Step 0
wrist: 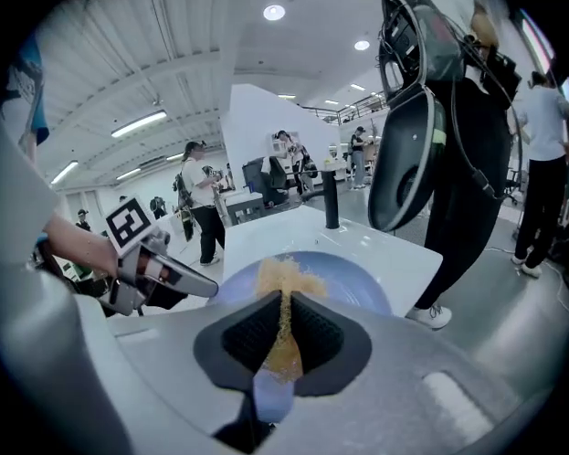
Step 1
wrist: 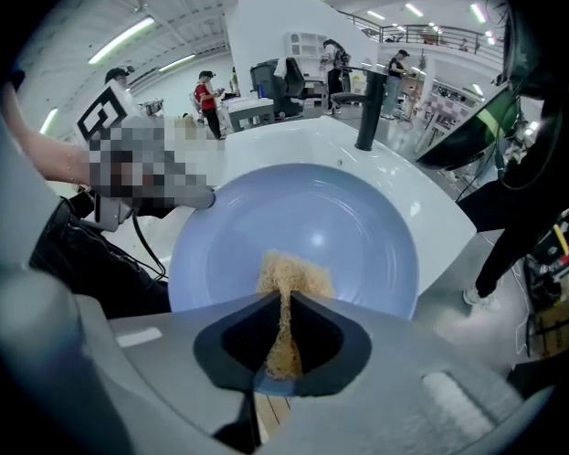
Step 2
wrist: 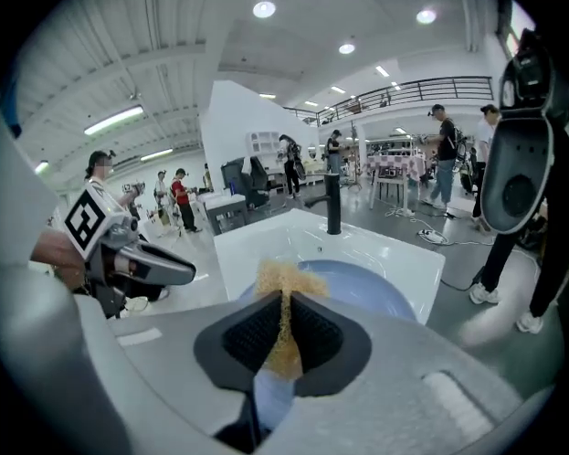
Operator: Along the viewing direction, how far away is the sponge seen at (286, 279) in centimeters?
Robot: 11.8 cm
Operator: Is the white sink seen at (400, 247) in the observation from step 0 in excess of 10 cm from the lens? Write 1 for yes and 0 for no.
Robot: 1
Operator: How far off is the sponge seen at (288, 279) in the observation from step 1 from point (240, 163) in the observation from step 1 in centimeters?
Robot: 29.6 cm
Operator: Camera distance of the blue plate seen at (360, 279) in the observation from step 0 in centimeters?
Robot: 18.0 cm
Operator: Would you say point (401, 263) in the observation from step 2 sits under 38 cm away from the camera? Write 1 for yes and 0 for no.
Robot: 1
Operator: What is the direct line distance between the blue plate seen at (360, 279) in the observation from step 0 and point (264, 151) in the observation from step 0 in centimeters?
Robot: 371.3 cm
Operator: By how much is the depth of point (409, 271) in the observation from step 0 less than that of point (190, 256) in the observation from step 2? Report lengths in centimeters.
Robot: 179.2 cm
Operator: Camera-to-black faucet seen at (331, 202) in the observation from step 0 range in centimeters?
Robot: 39.5 cm
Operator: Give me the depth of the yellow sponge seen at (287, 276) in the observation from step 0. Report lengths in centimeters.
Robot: 12.1 cm
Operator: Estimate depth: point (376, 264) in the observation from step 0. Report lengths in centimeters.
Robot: 24.4 cm
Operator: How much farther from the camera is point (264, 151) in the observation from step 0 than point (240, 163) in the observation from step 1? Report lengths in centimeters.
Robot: 292.4 cm
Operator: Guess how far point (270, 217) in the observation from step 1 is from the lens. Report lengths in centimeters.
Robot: 17.7 cm
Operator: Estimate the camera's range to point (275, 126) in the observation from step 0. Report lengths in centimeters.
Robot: 318.5 cm
